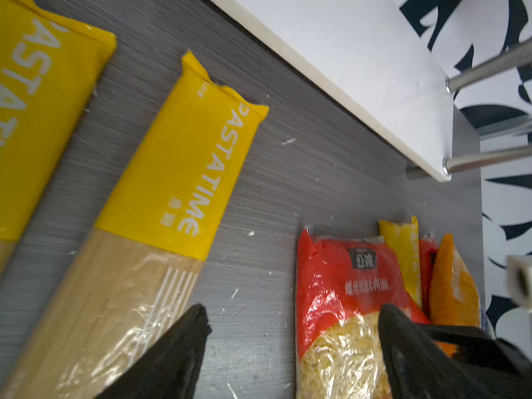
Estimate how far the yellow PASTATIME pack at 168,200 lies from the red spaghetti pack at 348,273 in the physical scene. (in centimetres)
19.8 cm
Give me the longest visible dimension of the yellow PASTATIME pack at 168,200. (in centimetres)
14.6 cm
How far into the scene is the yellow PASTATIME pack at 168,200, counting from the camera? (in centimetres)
17.3 cm
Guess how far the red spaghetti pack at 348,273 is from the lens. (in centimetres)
25.5 cm
